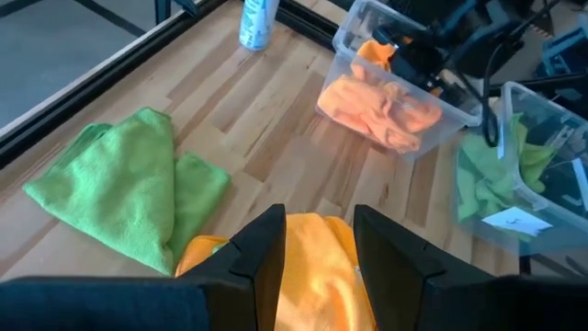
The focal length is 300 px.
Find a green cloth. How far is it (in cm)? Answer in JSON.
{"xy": [135, 197], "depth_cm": 35.0}
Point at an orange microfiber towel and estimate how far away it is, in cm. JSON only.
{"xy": [323, 303], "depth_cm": 32.3}
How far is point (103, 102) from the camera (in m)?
0.431
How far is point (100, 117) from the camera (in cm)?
41.9
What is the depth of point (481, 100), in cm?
44.9
